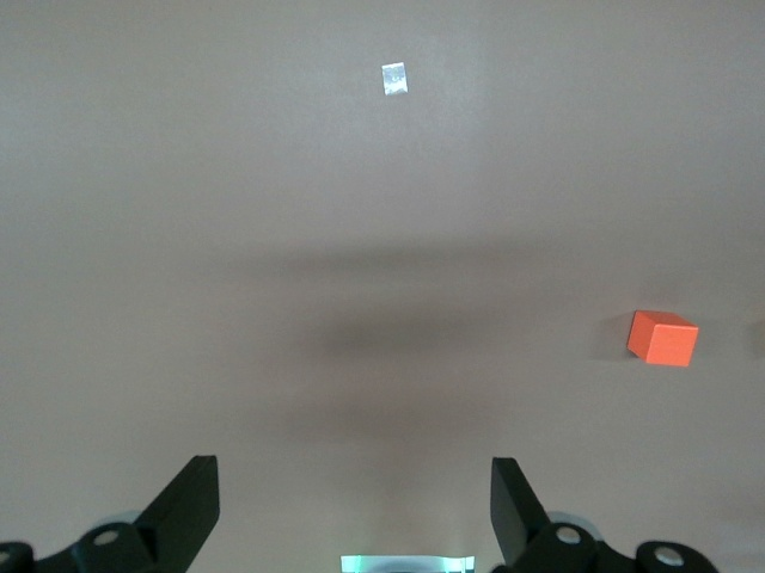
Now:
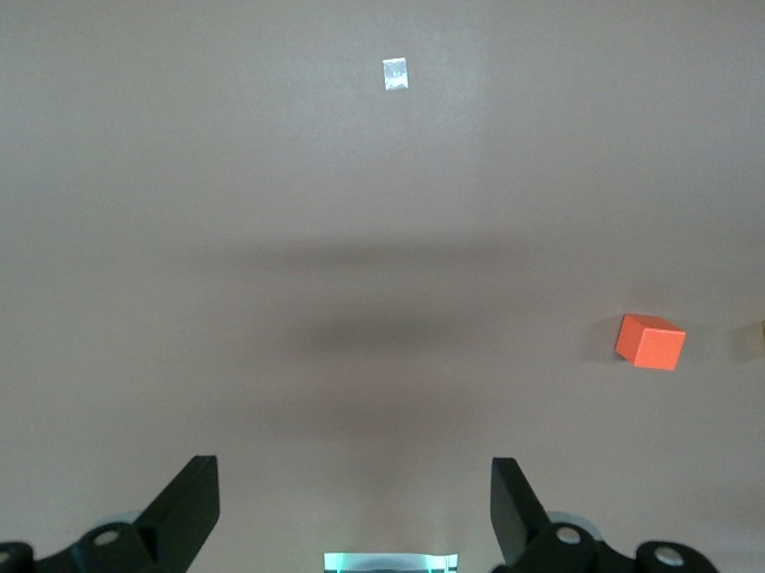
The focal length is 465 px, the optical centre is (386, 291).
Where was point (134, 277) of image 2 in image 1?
[147, 287]
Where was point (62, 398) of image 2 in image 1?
[83, 406]
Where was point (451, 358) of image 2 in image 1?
[460, 359]
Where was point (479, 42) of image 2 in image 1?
[477, 43]
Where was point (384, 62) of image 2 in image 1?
[383, 68]
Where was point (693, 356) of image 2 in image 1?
[709, 351]
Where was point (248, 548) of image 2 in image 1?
[265, 551]
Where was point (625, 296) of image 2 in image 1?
[635, 292]
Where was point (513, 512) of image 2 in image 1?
on the gripper
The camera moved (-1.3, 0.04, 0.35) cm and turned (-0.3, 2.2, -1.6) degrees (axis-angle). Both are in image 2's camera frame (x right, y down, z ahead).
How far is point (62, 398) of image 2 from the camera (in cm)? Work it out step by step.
Same point in image 1: (83, 406)
Lens distortion: small
Without the rotation = (83, 406) rotated by (0.3, -2.2, 1.6) degrees = (54, 397)
Parallax in x = 54 - 62 = -8 px, too small to triangulate
Depth by eye ≈ 59.9 cm
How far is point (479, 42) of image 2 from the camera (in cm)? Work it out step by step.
Same point in image 1: (477, 43)
Lens distortion: small
Without the rotation = (477, 43) rotated by (0.3, -2.2, 1.6) degrees = (466, 44)
Parallax in x = 466 - 479 = -13 px
Pixels from centre = 466 - 386 = 80 px
Depth = (focal length · move right - pixels from centre · move ahead) / parallax = (465 · (-1.3) - 80 · 0.35) / (-13) = (-604.5 - 28) / (-13) = -632.5 / (-13) = 48.7 cm
